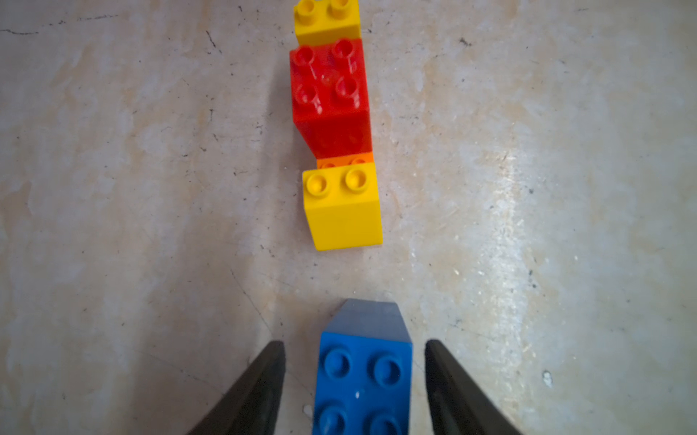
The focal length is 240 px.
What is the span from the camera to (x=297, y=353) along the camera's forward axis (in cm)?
15.6

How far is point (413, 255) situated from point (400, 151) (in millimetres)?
67

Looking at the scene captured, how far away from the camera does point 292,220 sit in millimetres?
170

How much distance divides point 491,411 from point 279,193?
15.4 cm

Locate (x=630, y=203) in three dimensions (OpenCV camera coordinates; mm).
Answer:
(168, -6, 147)

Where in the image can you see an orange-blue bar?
(346, 161)

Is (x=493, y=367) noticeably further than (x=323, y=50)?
Yes

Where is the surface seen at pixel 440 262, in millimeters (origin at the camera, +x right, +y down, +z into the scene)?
(56, 28, 155)

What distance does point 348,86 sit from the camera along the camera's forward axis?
0.330ft

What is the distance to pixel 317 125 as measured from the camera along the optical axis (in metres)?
0.106

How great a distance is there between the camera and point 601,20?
0.169m

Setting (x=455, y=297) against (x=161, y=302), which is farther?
(x=161, y=302)

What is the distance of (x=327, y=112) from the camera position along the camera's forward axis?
101mm

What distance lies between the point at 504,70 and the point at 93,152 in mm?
320

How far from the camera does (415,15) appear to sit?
0.184 metres

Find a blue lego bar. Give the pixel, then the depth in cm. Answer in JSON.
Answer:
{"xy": [361, 384], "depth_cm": 7.3}

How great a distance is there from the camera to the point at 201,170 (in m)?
0.184

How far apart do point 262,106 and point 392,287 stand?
156 millimetres

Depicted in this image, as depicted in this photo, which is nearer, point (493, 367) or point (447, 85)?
point (493, 367)
